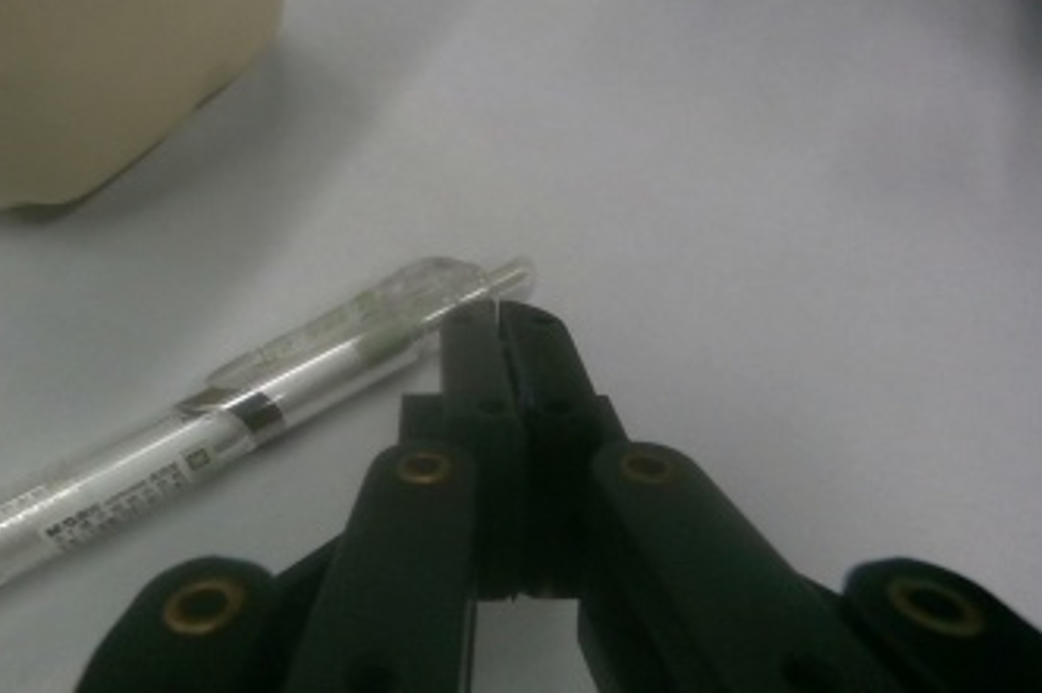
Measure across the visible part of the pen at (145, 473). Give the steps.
Actual size: about 1.1 cm
Edges: (125, 436), (159, 499)
Size in the image = sqrt((159 - 125)^2 + (499 - 436)^2) = 72 px
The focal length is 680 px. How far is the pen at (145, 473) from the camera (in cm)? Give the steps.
Distance from the camera = focal length * actual size / size in the image = 680 * 1.1 / 72 = 10.4 cm
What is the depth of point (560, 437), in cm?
7.6
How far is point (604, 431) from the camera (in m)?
0.08
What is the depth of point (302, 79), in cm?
15.1
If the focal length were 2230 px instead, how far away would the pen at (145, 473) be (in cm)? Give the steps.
Distance from the camera = focal length * actual size / size in the image = 2230 * 1.1 / 72 = 34.1 cm
